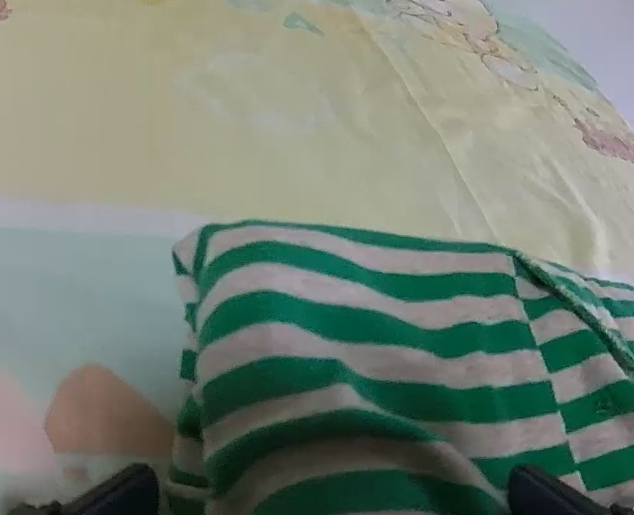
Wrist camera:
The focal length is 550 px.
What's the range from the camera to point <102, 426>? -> ~156 mm
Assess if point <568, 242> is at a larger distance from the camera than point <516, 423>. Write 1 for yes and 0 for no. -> 1
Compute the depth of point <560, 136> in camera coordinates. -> ~454 mm
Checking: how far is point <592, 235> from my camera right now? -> ~350 mm
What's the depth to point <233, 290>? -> ~136 mm
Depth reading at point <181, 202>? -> ~234 mm
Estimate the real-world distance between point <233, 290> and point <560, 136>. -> ~415 mm
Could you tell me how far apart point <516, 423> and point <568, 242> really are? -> ~233 mm
